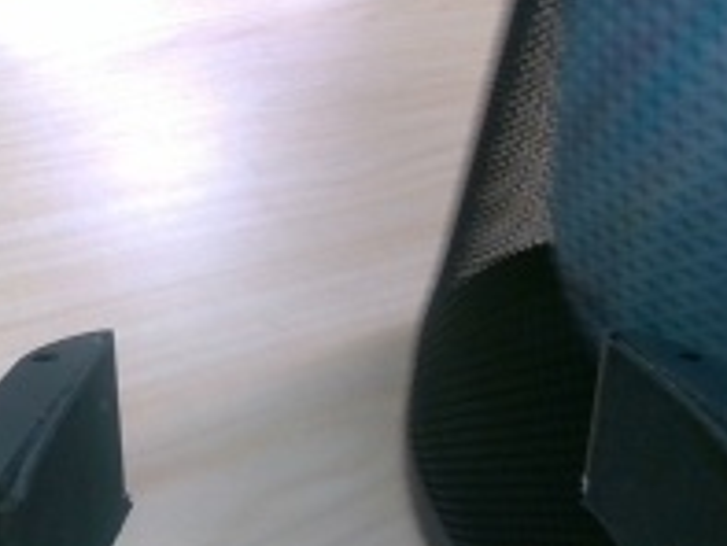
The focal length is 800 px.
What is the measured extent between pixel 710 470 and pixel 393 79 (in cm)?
34.7

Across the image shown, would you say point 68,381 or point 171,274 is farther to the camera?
point 171,274

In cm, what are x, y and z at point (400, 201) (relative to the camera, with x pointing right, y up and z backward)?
(1.4, 2.9, -33.5)

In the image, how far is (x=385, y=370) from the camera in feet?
0.865

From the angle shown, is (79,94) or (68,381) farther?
(79,94)

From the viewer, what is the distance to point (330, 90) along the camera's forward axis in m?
0.387

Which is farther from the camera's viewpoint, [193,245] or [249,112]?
[249,112]

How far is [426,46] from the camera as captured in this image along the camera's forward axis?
43.9cm

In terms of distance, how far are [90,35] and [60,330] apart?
0.193 m

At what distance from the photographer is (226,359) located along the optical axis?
0.253 meters

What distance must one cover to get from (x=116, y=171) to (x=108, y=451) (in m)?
0.236

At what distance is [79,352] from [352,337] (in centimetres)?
18.1

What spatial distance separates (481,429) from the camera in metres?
0.205

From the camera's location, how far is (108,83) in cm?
35.7

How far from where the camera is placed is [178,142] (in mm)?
335

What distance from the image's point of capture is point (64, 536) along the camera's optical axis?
0.078 metres

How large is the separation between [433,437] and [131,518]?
0.085 meters

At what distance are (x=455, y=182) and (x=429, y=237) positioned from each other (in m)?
0.042

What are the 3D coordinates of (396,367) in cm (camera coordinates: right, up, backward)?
(1.0, -3.1, -26.6)

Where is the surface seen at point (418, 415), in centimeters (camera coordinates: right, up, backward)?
(1.5, -4.1, -23.1)

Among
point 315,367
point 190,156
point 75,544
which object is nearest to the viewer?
point 75,544

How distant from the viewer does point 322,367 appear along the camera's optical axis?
10.23 inches

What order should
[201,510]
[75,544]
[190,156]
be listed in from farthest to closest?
[190,156], [201,510], [75,544]
